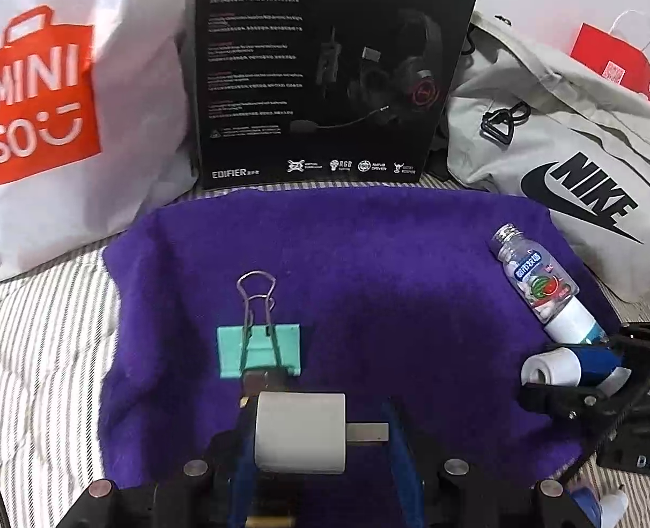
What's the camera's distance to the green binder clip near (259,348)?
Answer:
Around 15.6 cm
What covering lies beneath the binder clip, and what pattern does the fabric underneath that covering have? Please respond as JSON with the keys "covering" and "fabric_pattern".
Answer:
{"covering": "purple cloth", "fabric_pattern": "striped"}
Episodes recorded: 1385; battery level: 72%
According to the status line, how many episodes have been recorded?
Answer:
1385 episodes
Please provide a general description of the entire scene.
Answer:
Several items are arranged on and around a spread-out cloth, including a binder clip, a white block and a small clear bottle. Behind the cloth stand a dark product box and two bags bearing printed logos. Dark mechanical parts, apparently belonging to a gripper, are visible along the lower edge and at the right.
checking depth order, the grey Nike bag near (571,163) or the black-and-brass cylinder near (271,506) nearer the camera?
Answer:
The black-and-brass cylinder
